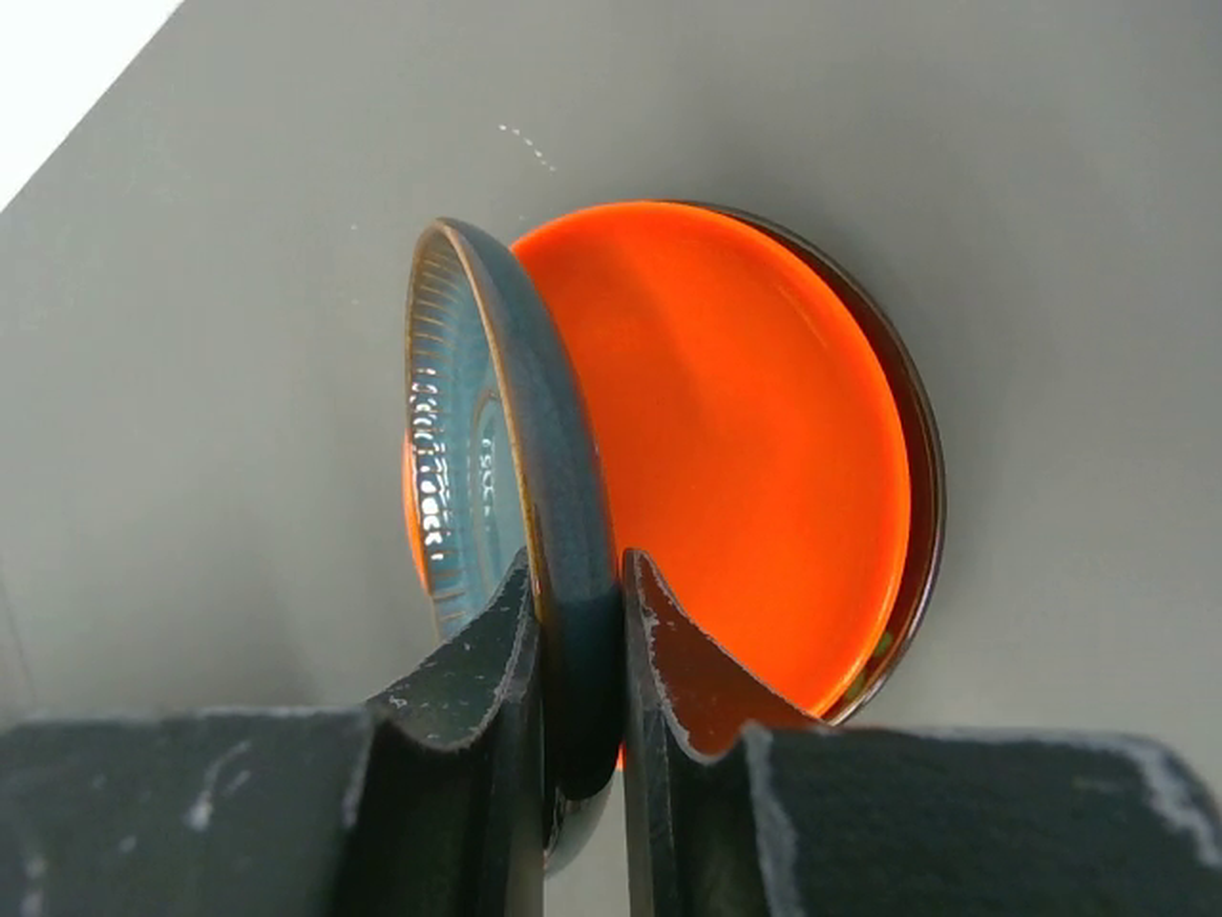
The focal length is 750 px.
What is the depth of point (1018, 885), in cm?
3.0
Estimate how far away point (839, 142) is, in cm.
19.6
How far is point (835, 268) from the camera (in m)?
0.186
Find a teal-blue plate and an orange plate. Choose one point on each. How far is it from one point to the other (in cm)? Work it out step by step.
Teal-blue plate: at (501, 499), depth ~ 20.7 cm
Orange plate: at (762, 440), depth ~ 19.9 cm
Offset across the image ~ 7.2 cm
Depth offset = 20.7 - 19.9 = 0.8 cm
Straight-line distance = sqrt(offset across the image**2 + depth offset**2) = sqrt(7.2**2 + 0.8**2) = 7.2 cm
